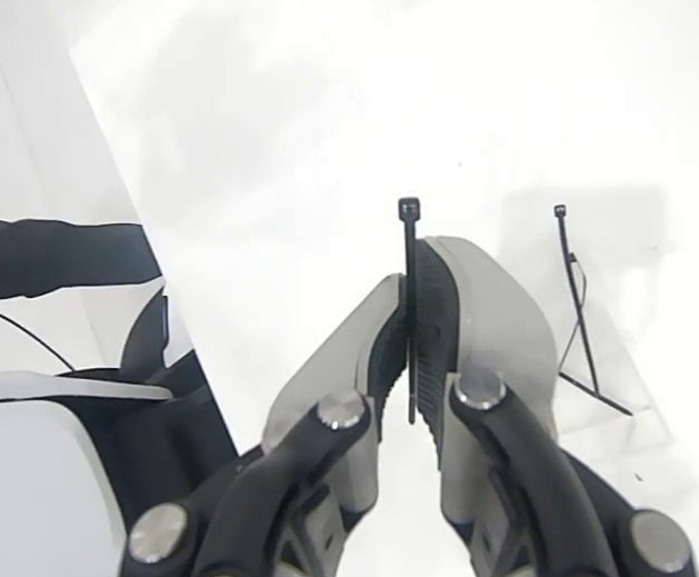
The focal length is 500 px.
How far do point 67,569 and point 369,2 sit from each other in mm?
380

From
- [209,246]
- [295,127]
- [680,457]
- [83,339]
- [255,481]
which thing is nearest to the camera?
[255,481]

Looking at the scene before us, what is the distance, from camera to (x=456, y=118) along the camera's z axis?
0.245 m

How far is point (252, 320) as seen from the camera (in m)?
0.328

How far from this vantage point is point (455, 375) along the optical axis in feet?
0.291

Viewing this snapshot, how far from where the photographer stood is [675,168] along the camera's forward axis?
0.638ft

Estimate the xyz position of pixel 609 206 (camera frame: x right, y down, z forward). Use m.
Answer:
(0.119, -0.038, 0.210)

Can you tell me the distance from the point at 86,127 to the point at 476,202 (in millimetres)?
1536

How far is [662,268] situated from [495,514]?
17.2 centimetres

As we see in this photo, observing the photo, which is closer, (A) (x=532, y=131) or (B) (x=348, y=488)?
(B) (x=348, y=488)

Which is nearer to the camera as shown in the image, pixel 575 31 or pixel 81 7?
pixel 575 31

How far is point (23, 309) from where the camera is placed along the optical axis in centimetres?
172.8

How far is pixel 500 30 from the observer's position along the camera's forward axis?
0.229 m

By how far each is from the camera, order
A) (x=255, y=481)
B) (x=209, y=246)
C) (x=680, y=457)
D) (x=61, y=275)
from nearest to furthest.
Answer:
(x=255, y=481) < (x=680, y=457) < (x=209, y=246) < (x=61, y=275)

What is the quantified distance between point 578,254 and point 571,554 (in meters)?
0.182

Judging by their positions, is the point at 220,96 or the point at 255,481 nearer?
the point at 255,481

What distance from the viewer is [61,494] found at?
13.51 inches

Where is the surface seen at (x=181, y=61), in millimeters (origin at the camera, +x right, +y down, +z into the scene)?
(-109, -153, 341)

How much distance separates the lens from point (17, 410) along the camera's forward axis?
356mm

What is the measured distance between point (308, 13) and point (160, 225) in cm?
17.6

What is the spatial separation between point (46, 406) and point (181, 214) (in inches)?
6.29

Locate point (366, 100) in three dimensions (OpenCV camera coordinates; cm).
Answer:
(1.1, -10.4, 27.1)

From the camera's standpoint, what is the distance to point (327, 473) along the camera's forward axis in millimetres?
81
